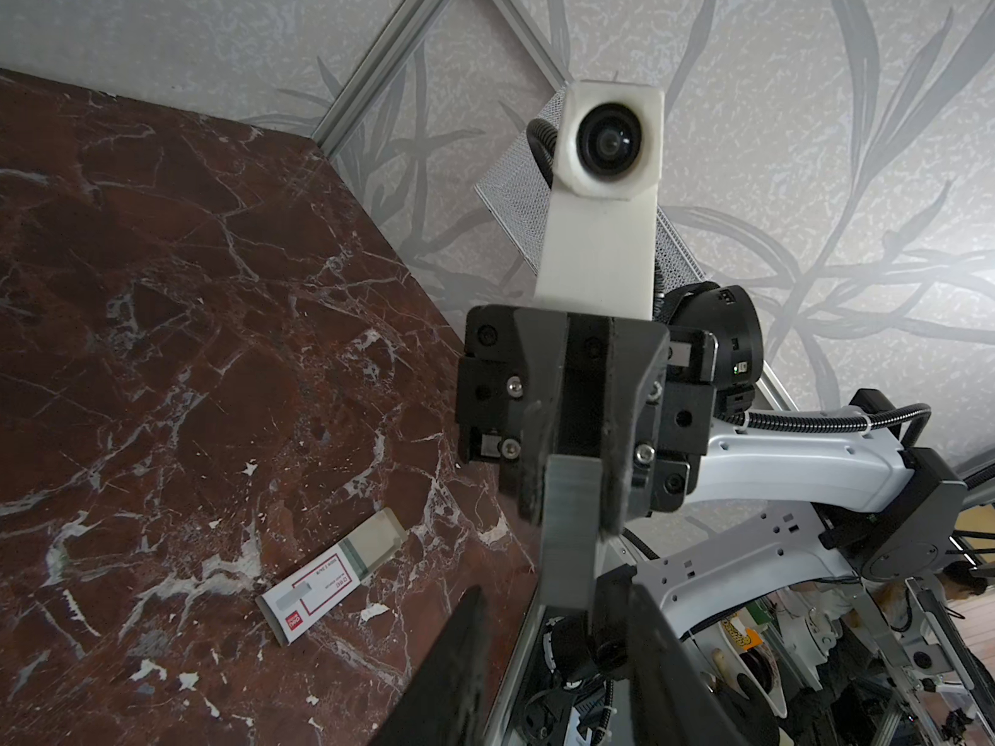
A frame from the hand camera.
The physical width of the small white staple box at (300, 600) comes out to 1.5 in.
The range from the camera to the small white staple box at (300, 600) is 12.9 in.
